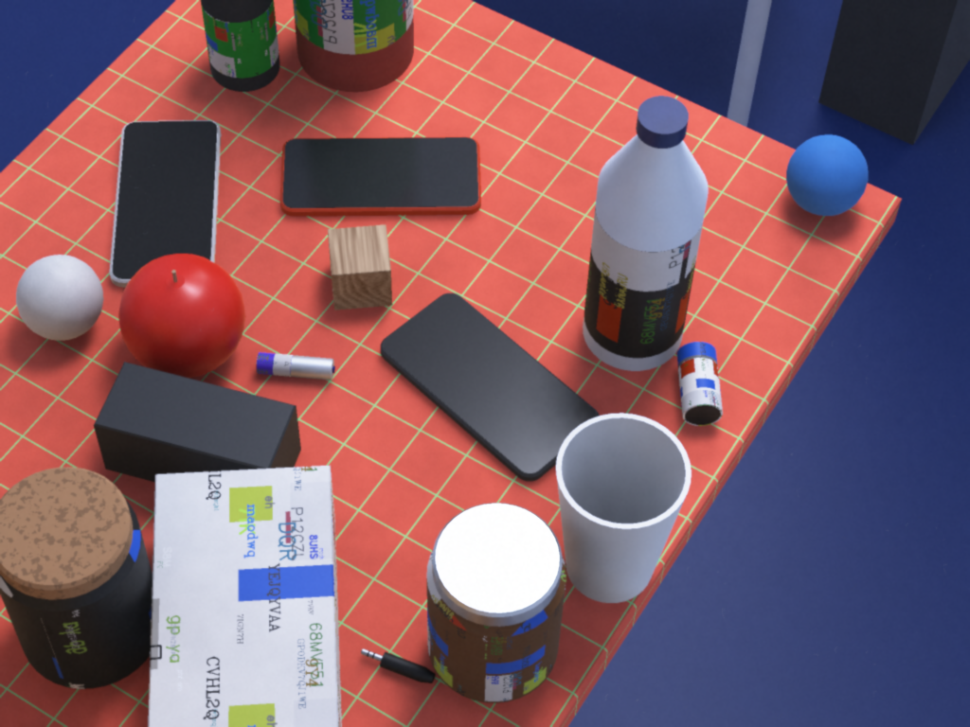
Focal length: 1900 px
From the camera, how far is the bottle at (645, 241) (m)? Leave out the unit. 1.2
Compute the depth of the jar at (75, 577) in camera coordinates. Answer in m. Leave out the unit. 1.0
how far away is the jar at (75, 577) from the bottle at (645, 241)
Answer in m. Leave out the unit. 0.4
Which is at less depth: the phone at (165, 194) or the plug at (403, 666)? plug
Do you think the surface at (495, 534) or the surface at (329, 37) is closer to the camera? surface at (495, 534)
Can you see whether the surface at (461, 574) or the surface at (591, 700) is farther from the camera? surface at (591, 700)
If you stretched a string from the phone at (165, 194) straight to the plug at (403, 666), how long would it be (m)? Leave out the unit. 0.4
